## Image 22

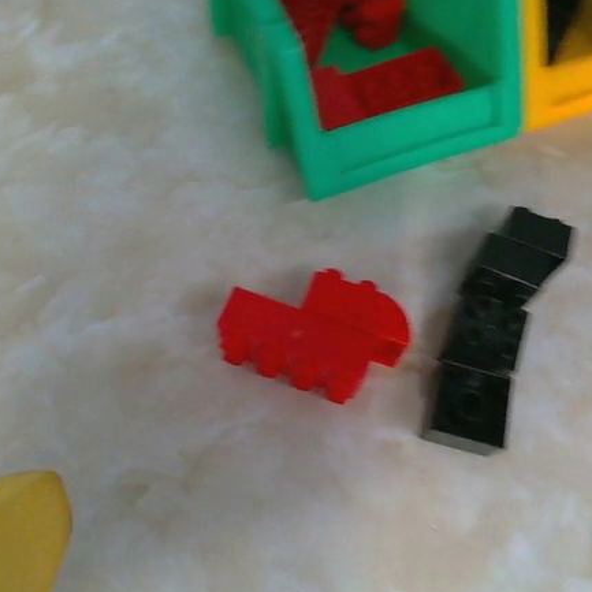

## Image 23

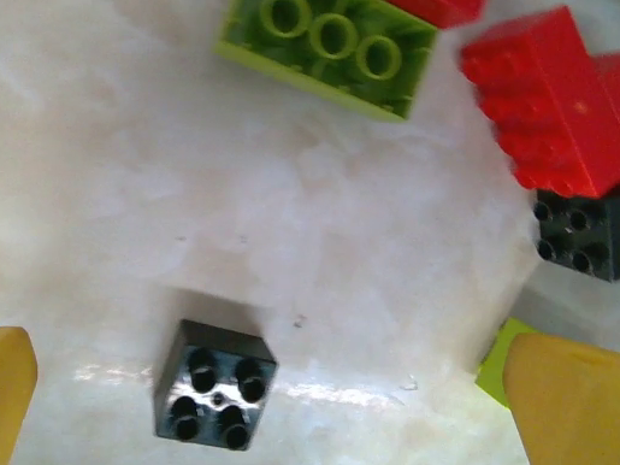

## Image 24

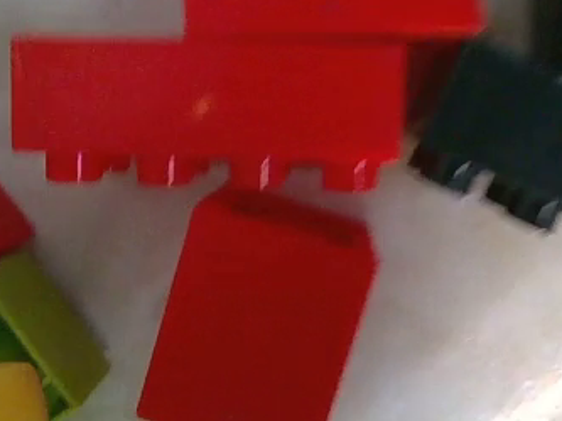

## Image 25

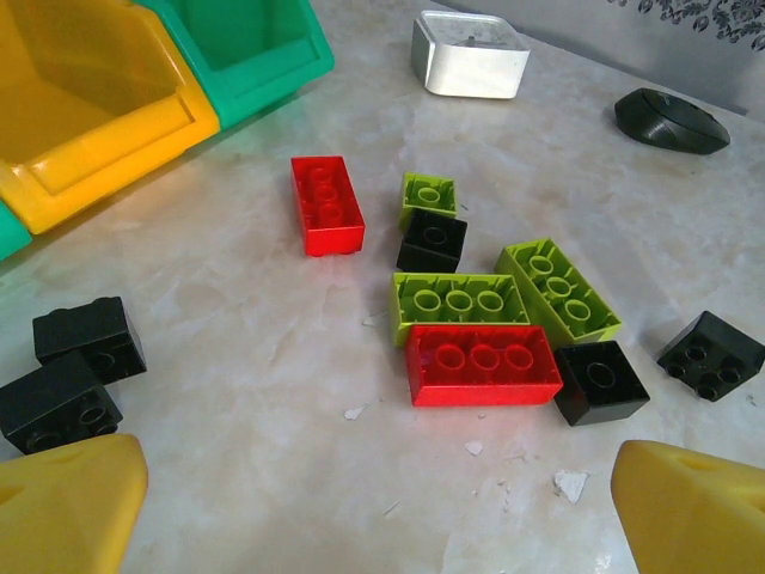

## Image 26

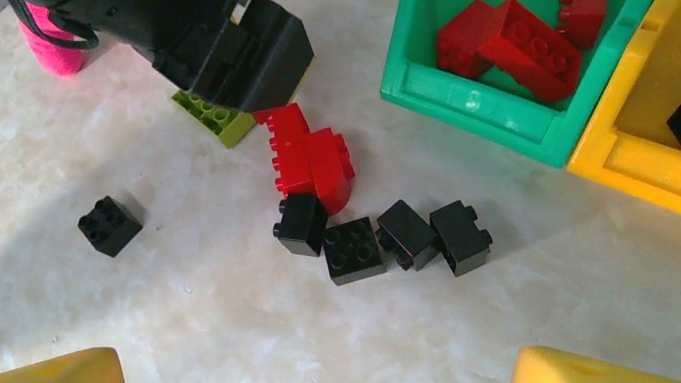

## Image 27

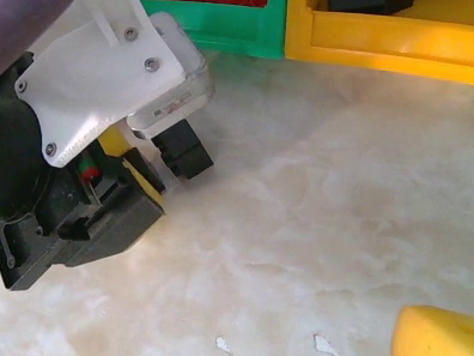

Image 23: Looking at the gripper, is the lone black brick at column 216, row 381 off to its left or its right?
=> left
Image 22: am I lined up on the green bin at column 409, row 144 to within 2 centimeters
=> no
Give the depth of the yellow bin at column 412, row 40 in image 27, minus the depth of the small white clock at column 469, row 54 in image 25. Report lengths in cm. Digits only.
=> -13.1
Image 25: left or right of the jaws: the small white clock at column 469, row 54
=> right
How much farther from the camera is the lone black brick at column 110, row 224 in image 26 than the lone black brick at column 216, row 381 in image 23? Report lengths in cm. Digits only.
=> 18.0
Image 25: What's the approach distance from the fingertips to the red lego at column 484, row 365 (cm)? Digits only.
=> 10.8
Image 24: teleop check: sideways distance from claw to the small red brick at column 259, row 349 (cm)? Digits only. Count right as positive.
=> -1.0
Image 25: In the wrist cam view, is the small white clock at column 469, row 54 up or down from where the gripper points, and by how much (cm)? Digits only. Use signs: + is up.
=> 7.8
